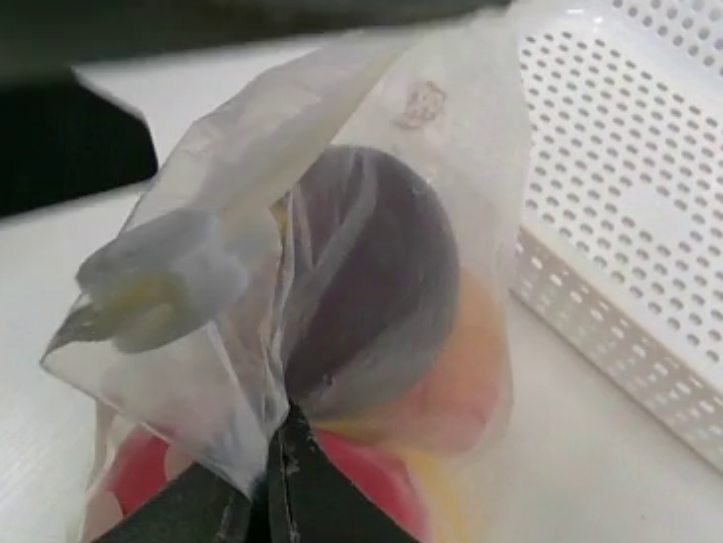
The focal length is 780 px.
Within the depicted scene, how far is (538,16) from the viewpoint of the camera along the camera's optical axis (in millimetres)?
504

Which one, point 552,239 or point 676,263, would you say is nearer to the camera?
point 552,239

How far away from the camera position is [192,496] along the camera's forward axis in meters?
0.09

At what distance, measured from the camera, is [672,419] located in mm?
361

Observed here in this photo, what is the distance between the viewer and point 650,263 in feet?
1.39

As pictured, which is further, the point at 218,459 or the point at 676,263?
the point at 676,263

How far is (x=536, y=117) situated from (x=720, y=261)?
0.13 m

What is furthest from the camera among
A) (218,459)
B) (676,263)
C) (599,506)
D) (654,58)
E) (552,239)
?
(654,58)

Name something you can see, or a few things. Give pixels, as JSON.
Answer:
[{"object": "orange-peach fruit", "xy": [467, 380]}, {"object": "maroon fruit", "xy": [374, 271]}]

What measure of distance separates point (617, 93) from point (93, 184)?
0.41m

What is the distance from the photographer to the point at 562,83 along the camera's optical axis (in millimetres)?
483

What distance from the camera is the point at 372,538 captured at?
0.268ft

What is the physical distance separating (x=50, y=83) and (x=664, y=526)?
1.080 feet

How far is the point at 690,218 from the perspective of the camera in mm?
440

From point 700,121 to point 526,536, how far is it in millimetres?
273

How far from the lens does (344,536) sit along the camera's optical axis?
82 mm

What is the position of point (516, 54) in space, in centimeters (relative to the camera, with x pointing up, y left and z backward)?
(13.1, -9.3, -48.6)

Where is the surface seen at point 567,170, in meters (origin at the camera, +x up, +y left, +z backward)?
(0.056, -0.114, -0.449)
